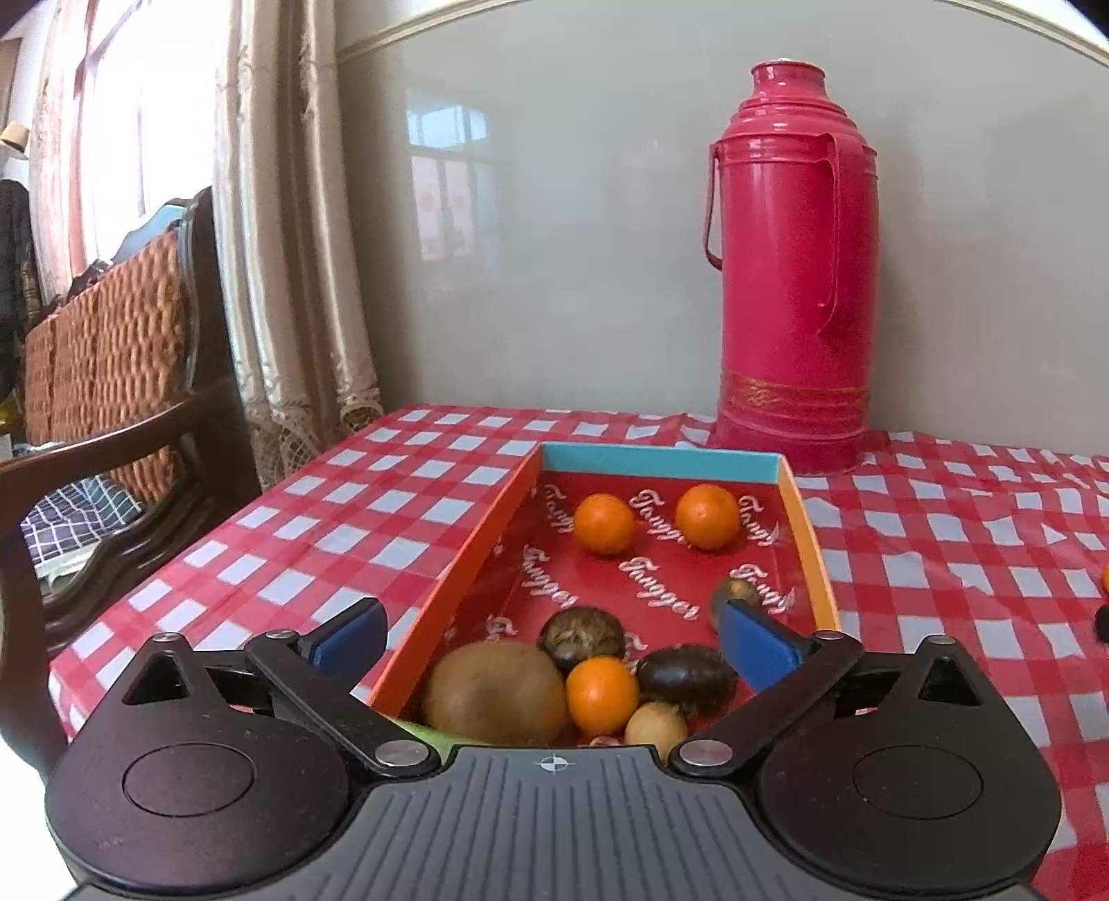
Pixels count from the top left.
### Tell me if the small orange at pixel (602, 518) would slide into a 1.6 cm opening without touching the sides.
No

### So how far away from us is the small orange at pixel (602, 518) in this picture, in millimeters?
302 mm

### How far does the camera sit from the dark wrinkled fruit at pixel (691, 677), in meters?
0.189 m

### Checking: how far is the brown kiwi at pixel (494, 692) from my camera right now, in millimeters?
179 mm

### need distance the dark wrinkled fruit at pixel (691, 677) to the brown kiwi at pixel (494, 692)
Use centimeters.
7.7 cm

